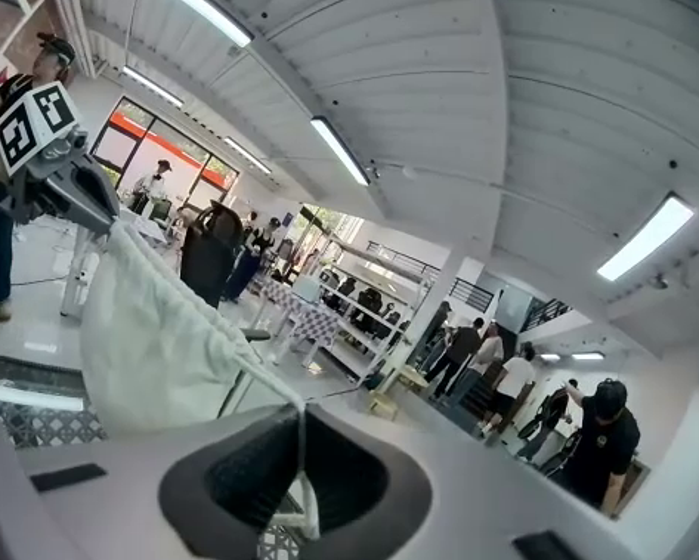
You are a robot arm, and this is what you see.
> Depth to pixel 212,293, please. Measure in m. Round it.
0.9 meters
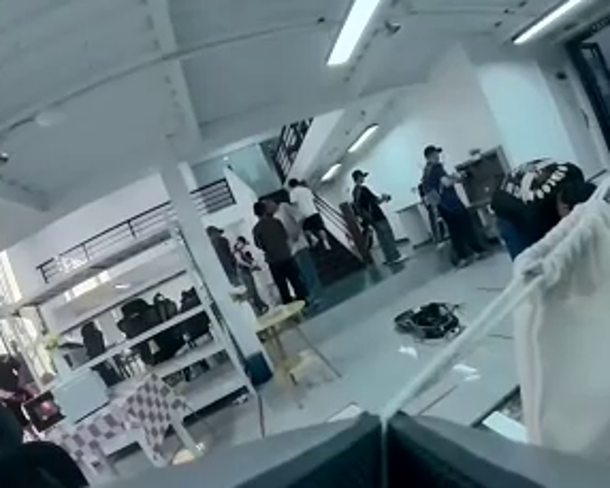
> Depth to pixel 235,354, please. Measure in m. Round it.
3.1 meters
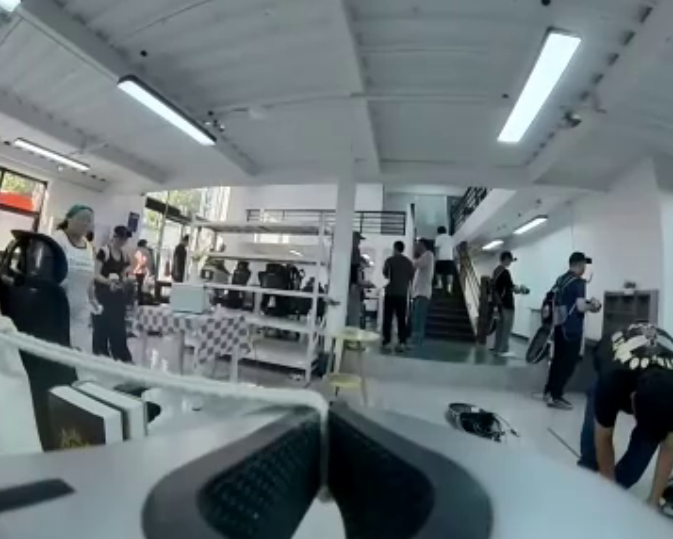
> Depth to pixel 302,191, please. Measure in m. Round it.
5.0 meters
